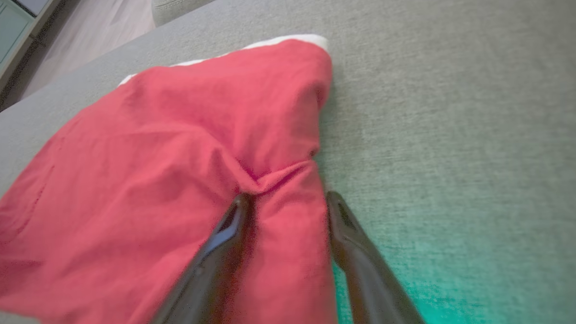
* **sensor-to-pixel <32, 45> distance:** 152.5 centimeters.
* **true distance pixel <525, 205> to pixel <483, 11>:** 10.2 centimeters.
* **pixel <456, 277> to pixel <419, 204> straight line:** 2.8 centimeters.
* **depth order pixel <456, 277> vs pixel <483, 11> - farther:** Pixel <483, 11>.
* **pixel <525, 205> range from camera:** 7.9 centimeters.
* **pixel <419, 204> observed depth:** 9.0 centimeters.
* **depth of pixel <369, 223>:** 9.3 centimeters.
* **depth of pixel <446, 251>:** 8.1 centimeters.
